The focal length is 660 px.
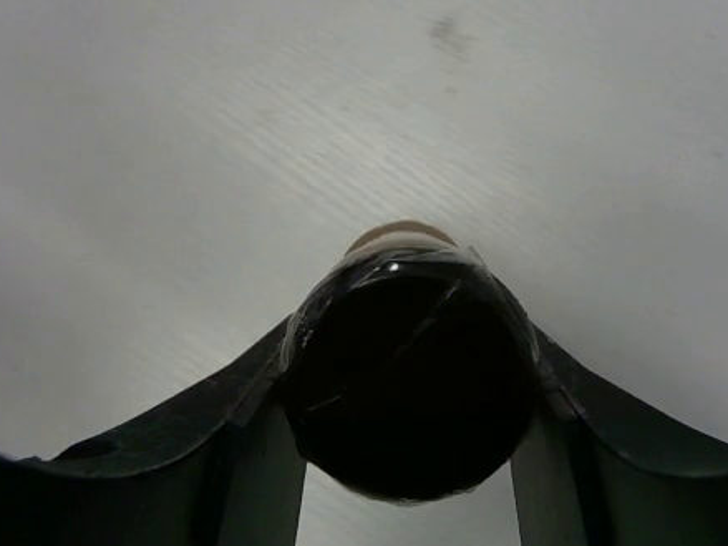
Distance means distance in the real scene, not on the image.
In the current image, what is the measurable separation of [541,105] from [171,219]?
0.145m

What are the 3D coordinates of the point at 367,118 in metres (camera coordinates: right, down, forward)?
(0.002, -0.058, 0.242)

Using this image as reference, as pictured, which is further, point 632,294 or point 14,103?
point 14,103

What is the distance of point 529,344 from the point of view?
0.103 m

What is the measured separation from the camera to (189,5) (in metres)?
0.250

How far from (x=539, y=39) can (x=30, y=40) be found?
197mm

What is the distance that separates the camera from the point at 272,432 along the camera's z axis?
10.5 cm

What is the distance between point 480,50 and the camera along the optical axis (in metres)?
0.236

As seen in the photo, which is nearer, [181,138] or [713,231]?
[713,231]

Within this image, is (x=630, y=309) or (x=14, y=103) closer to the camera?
(x=630, y=309)

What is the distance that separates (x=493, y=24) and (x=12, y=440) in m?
0.242

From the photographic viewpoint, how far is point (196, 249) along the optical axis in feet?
0.824

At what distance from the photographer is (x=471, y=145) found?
0.237m

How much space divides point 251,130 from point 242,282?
0.058 m

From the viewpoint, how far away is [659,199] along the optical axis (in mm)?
229

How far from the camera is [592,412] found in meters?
0.086

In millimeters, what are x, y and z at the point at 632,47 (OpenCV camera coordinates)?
(99, -83, 229)

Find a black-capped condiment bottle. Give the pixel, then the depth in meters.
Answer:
[410,379], 0.100 meters
